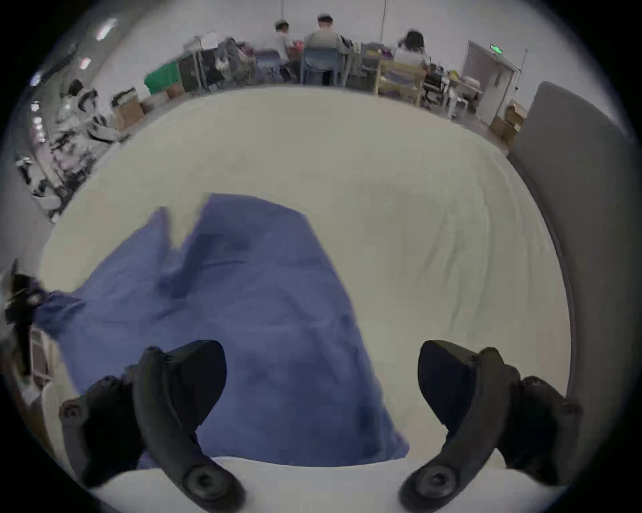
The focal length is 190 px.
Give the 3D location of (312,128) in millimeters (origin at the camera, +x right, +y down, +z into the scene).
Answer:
(-20, -284, 361)

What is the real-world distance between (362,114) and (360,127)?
12.3 centimetres

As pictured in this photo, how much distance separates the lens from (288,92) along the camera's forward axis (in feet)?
1.831

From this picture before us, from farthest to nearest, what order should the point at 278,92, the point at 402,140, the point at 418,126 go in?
the point at 278,92, the point at 418,126, the point at 402,140

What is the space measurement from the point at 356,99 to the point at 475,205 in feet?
1.877

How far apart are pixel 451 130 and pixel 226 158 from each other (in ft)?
2.463

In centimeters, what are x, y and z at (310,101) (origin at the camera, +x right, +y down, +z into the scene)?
(-3.3, -50.2, 48.2)

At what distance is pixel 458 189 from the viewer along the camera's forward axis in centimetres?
28.9

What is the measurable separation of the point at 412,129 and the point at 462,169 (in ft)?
0.624

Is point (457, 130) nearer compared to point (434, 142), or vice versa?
point (434, 142)

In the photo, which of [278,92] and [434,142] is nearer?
[434,142]

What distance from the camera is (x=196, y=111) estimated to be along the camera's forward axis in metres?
0.494

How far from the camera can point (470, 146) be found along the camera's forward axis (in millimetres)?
440

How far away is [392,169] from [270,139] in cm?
24.3

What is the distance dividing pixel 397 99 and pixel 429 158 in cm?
322.6

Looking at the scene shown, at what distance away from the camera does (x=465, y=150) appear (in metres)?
0.411

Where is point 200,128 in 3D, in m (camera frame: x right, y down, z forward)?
(-0.339, -0.361, 0.383)

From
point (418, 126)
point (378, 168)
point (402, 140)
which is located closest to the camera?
point (378, 168)

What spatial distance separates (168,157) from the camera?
0.310m

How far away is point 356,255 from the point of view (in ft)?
0.732

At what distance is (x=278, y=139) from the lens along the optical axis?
0.329m

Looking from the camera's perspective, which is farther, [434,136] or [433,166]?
[434,136]

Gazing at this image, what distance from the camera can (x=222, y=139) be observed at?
0.335 meters
